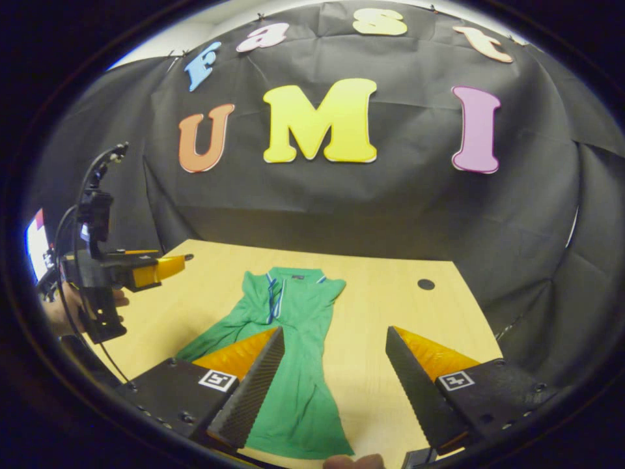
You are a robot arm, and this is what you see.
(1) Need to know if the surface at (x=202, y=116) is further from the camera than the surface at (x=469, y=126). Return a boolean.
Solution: true
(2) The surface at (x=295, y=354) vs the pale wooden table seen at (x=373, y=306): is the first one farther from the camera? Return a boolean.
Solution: false
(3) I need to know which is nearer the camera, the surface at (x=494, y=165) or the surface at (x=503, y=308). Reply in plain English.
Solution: The surface at (x=494, y=165) is in front.
